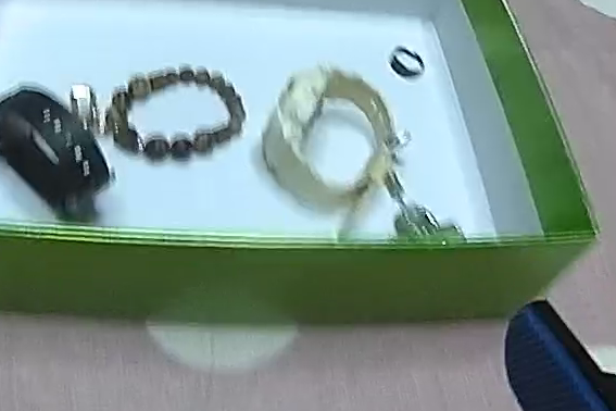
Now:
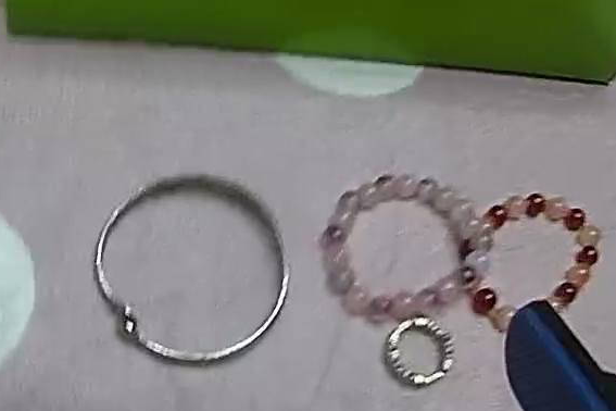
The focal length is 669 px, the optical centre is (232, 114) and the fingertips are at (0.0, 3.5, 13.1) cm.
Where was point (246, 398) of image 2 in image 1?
out of view
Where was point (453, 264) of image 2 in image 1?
out of view
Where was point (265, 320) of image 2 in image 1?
out of view
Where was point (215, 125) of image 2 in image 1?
[82, 407]
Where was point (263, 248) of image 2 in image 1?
out of view
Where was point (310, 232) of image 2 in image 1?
out of view
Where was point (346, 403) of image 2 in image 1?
out of view
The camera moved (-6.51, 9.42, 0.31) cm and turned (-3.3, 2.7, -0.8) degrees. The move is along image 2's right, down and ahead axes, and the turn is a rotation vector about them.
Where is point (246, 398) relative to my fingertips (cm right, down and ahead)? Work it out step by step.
In image 1: out of view, so can't triangulate
Estimated depth ≈ 17.8 cm
Right of the camera ≈ 0.4 cm
Down from the camera ≈ 8.1 cm
From the fingertips = (right, down, depth) − fingertips = (0.4, 8.1, 17.8) − (0.0, 3.5, 13.1) = (0.4, 4.6, 4.7) cm
Between the fingers? no
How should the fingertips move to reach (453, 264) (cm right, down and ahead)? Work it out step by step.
In image 1: out of view, so can't triangulate
Estimated depth ≈ 21.5 cm
Right of the camera ≈ 7.5 cm
Down from the camera ≈ 5.1 cm
From the fingertips = (right, down, depth) − fingertips = (7.5, 5.1, 21.5) − (0.0, 3.5, 13.1) = (7.5, 1.6, 8.4) cm
Between the fingers? no
